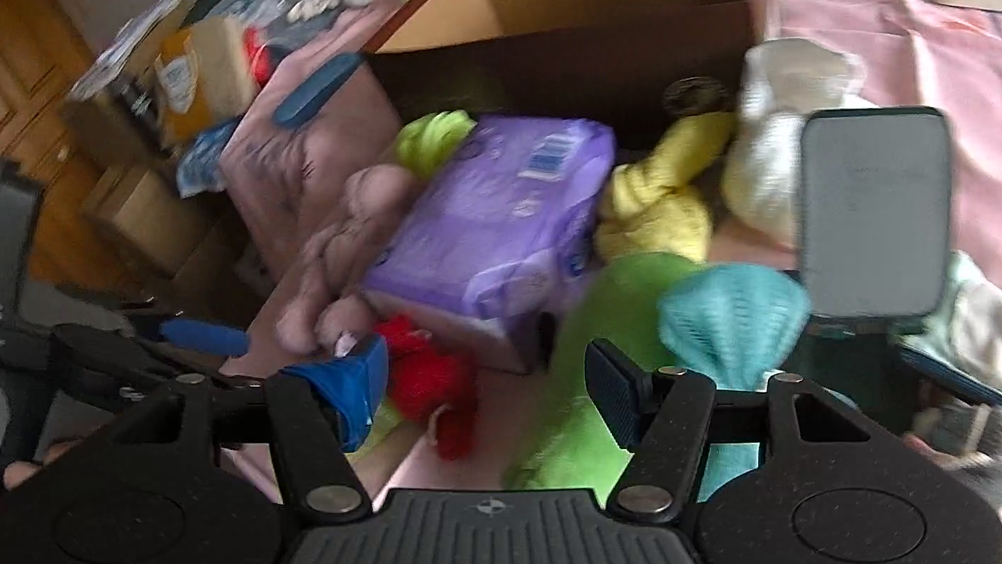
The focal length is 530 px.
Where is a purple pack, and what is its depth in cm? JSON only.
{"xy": [491, 251], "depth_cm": 26.3}
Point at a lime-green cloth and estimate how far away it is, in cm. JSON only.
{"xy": [573, 450], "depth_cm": 17.5}
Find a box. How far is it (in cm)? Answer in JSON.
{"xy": [522, 1], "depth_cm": 53.4}
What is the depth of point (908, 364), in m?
0.17
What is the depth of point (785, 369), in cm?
21.2
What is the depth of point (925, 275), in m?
0.15
